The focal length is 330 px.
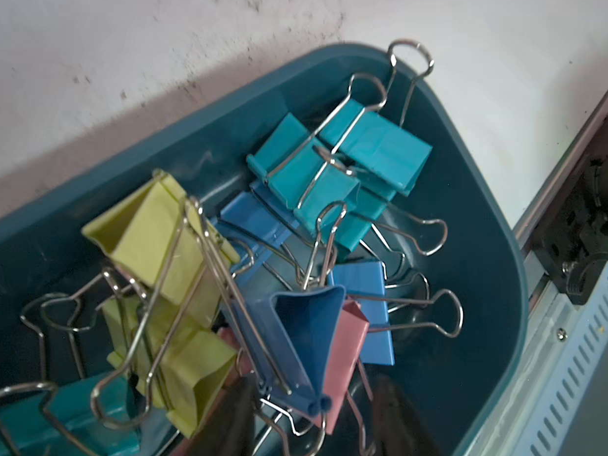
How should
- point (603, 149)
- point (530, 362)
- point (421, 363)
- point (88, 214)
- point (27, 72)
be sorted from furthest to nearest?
point (603, 149), point (530, 362), point (421, 363), point (27, 72), point (88, 214)

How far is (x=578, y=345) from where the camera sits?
0.268 meters

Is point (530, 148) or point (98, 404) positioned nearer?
point (98, 404)

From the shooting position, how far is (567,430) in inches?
10.01

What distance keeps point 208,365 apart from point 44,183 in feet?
0.350

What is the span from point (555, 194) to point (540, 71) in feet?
0.349

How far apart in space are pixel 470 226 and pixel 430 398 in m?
0.084

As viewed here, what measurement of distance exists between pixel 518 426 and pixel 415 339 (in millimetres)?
114

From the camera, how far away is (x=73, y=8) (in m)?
0.157

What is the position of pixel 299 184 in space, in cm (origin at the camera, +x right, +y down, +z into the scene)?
(-0.2, -2.0, 15.3)

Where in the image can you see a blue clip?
(298, 329)

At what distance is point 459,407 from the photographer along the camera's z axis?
0.503 feet

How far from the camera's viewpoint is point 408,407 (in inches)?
3.25

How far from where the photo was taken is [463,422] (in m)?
0.147

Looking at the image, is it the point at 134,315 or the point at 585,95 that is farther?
the point at 585,95

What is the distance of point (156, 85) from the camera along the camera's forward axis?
16.8cm

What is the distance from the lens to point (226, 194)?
0.175 meters

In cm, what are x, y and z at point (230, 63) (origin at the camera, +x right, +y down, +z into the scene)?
(-4.1, -8.7, 18.3)
